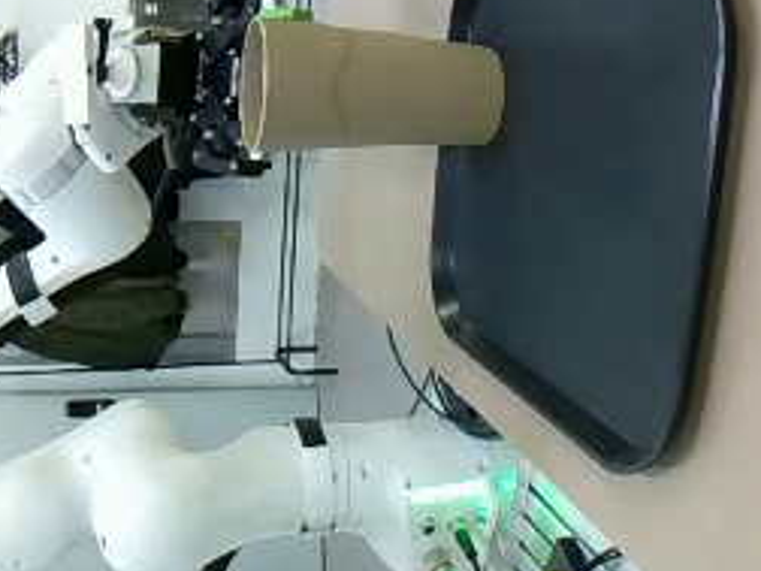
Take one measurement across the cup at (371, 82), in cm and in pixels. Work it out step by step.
Physical size ≈ 7.0 cm
Edges: (371, 31), (371, 143)
Size in pixels = 143 - 31 = 112 px
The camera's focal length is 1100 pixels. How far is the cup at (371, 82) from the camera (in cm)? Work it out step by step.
Distance from the camera = focal length · physical size / size in pixels = 1100 · 7.0 / 112 = 68.8 cm
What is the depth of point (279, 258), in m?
4.475
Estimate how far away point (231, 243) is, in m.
4.407
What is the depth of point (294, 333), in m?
4.583
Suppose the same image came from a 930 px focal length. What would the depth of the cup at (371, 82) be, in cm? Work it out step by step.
Distance from the camera = focal length · physical size / size in pixels = 930 · 7.0 / 112 = 58.1 cm
